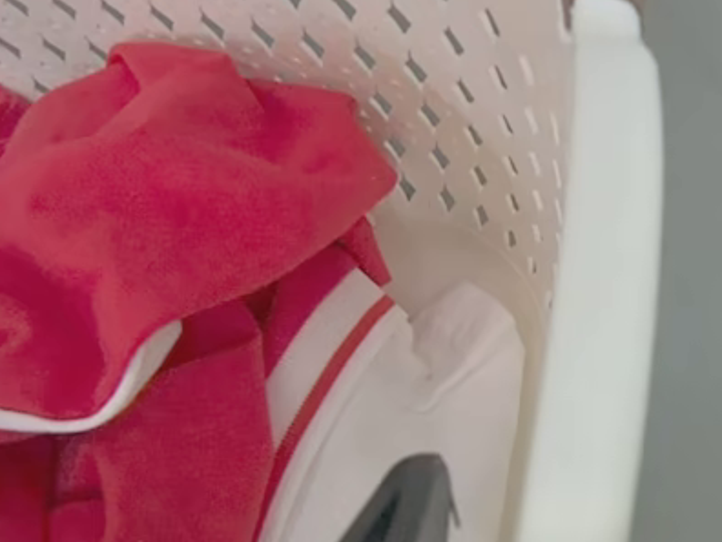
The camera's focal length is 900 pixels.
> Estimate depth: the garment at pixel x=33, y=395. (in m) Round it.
about 0.18 meters
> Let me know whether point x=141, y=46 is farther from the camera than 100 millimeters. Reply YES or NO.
YES
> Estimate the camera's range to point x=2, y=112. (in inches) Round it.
about 10 inches
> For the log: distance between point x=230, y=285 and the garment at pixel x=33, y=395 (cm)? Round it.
about 4 centimeters
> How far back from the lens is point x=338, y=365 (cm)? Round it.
about 21 centimeters
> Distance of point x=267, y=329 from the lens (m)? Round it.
about 0.21 meters
